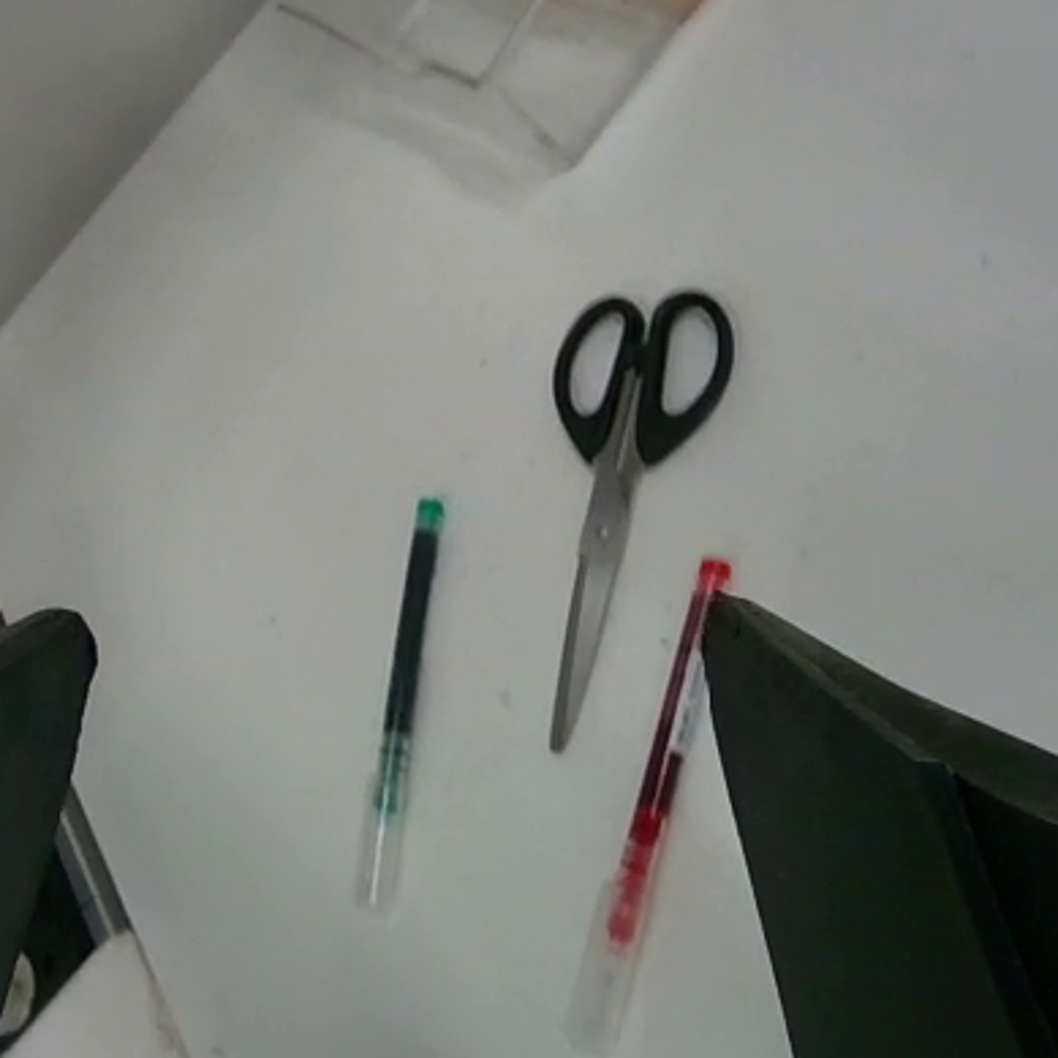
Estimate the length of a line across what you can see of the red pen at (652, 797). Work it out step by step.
Actual span: about 14.1 cm
Opposite edges: (586, 1048), (716, 559)
Apparent span = sqrt((716 - 586)^2 + (1048 - 559)^2) = 506 px
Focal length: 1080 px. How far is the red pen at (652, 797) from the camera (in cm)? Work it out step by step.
Distance from the camera = focal length * actual span / apparent span = 1080 * 14.1 / 506 = 30.1 cm
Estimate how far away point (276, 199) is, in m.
0.534
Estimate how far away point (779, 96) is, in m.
0.382
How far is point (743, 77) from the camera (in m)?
0.395
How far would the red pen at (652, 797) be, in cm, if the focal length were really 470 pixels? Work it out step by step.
Distance from the camera = focal length * actual span / apparent span = 470 * 14.1 / 506 = 13.1 cm
